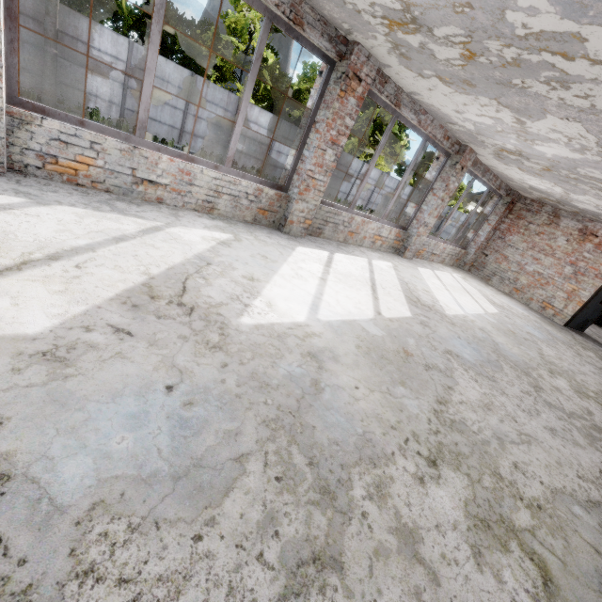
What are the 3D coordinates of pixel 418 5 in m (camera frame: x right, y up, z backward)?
(1.20, 3.04, -3.09)

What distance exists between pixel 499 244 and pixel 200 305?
1237cm

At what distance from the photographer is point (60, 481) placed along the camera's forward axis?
127 centimetres

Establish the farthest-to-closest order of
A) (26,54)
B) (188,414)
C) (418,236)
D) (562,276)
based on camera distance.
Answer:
(26,54) > (562,276) > (418,236) > (188,414)

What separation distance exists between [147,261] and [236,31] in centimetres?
2177

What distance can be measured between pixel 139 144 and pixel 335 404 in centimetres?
423

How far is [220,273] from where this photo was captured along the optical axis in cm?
345

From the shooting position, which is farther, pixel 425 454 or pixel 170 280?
pixel 170 280

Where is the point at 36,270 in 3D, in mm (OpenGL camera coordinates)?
(-2010, 232, -2285)

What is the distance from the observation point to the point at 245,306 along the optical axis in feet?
10.0

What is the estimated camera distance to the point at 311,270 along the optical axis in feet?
15.7

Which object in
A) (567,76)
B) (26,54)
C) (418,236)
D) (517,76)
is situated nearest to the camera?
(567,76)

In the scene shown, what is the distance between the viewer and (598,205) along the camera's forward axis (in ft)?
24.6

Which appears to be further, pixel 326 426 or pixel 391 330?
pixel 391 330

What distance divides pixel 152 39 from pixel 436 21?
128 inches

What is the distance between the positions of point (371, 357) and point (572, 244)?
10903 mm

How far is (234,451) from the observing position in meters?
1.69

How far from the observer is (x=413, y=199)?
8.68 m

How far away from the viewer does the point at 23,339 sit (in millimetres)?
1757

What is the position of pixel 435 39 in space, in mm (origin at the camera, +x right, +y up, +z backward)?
(1586, 3099, -3561)

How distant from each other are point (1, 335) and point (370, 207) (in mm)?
30152

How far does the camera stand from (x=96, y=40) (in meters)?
13.2

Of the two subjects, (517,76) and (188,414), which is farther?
(517,76)
